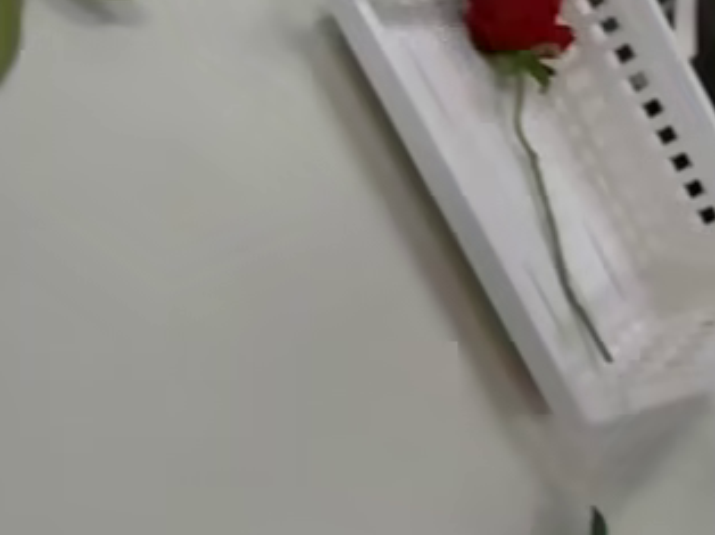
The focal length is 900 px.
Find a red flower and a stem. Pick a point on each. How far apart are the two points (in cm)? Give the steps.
Red flower: pixel (522, 5), depth ≈ 68.8 cm
Stem: pixel (579, 308), depth ≈ 67.6 cm
Gap across the image ≈ 23.8 cm
Depth gap = 68.8 - 67.6 = 1.2 cm
Distance = √(gap across the image² + depth gap²) = √(23.8² + 1.2²) = 23.8 cm
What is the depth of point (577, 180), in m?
0.746
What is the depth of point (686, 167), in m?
0.752
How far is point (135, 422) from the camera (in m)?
0.393
